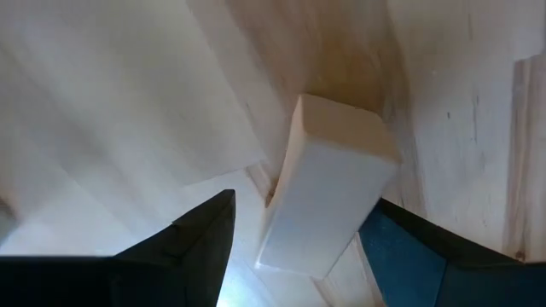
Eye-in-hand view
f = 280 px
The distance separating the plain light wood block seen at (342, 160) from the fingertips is 39 millimeters.
